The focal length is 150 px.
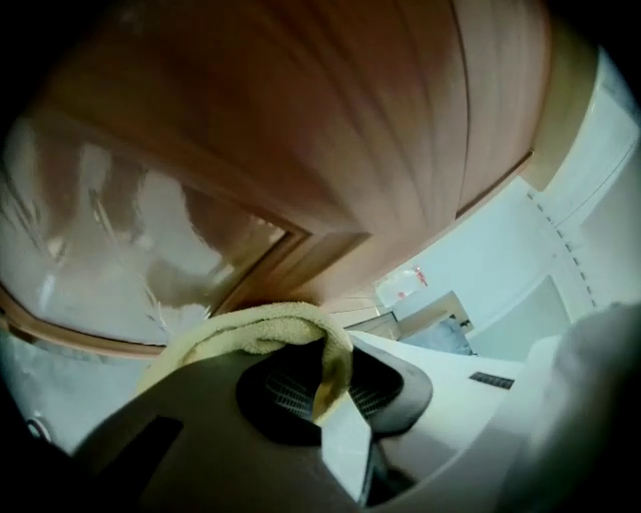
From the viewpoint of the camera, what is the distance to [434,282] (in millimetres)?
1907

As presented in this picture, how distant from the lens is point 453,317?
50.55 inches

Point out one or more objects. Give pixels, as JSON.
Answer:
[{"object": "wooden sink cabinet", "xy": [332, 120]}, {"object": "yellow cloth", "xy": [250, 329]}]

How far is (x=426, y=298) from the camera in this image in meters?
1.928

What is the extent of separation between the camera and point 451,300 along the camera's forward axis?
1.700 metres

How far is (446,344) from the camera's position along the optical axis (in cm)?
124.1

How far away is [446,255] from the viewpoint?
1.870 meters

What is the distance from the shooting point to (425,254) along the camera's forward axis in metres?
2.051

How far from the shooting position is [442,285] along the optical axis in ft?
6.015

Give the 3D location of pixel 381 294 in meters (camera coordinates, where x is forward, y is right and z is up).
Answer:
(1.561, 0.602, -0.395)

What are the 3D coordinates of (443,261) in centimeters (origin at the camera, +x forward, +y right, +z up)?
(188.3, 170.8, -5.1)
